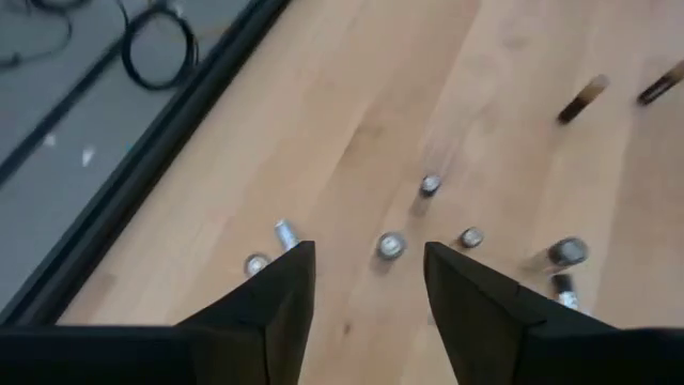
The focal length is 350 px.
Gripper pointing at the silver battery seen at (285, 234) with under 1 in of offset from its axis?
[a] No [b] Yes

[a]

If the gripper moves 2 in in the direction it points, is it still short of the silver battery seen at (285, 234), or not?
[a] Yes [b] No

[a]

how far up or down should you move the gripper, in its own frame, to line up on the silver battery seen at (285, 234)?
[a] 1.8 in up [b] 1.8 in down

[b]

